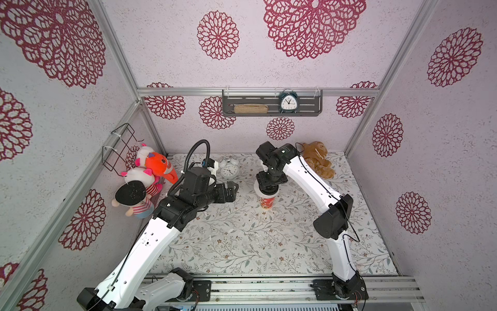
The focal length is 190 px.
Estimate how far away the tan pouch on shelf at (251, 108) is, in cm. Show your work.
Actual span ~ 16.3 cm
Opposite edges: (234, 108), (268, 108)
Span in the image = 268 - 234 = 34 px
Depth = focal length * actual span / span in the image = 190 * 16.3 / 34 = 91.1 cm
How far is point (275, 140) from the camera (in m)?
1.225
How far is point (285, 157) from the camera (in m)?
0.594
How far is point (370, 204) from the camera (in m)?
1.056
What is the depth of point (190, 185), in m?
0.500
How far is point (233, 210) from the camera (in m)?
0.987
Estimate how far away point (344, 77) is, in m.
0.919
